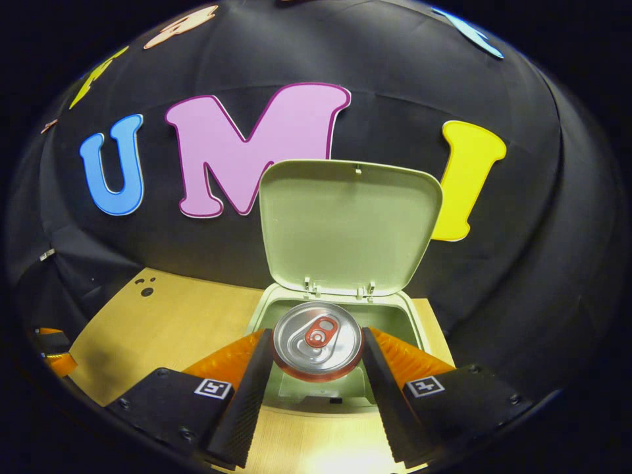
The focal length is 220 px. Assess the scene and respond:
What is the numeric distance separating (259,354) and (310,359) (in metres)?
0.03

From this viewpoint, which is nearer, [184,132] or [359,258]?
[359,258]

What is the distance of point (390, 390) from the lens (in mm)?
67

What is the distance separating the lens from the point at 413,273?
252 mm

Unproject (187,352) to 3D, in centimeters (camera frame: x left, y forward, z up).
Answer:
(32.4, 38.2, -32.5)

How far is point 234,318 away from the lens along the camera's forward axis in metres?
0.52

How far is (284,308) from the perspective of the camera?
11.27 inches

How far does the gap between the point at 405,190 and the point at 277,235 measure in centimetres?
14.8

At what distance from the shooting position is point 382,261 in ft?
0.81

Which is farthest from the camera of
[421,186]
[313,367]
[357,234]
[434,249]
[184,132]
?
[434,249]

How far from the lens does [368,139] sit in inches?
12.38

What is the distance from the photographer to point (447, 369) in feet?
0.24

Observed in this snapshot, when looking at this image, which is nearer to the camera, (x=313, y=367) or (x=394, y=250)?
(x=313, y=367)

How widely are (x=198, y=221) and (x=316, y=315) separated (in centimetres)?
42.2

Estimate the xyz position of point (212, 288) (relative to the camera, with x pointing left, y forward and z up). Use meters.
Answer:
(0.348, 0.632, -0.191)

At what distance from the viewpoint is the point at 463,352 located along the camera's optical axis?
51.2 centimetres

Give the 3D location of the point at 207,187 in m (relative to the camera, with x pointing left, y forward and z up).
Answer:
(0.218, 0.380, 0.115)

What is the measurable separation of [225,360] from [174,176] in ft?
1.44

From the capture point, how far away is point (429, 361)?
84 mm

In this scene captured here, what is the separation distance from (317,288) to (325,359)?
168 mm

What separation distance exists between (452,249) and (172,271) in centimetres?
86.5

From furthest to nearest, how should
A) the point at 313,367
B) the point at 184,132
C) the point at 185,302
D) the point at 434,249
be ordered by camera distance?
the point at 185,302
the point at 434,249
the point at 184,132
the point at 313,367
